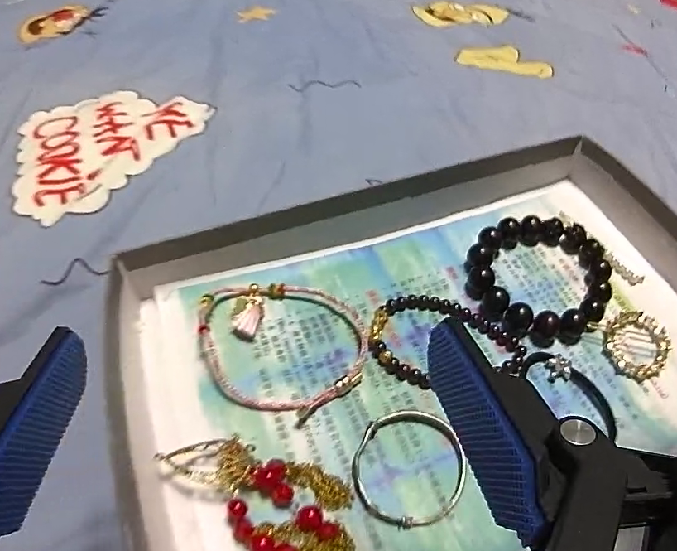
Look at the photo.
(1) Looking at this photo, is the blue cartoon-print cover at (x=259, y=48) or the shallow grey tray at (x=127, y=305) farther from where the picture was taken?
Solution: blue cartoon-print cover
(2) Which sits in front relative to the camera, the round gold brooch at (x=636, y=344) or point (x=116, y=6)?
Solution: round gold brooch at (x=636, y=344)
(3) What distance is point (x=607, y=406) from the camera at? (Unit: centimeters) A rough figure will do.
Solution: 21
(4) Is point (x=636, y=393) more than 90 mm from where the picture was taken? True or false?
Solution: true
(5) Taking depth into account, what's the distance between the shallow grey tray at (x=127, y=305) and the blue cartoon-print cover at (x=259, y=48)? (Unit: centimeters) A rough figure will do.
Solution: 31
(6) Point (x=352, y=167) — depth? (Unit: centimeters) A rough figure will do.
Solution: 32
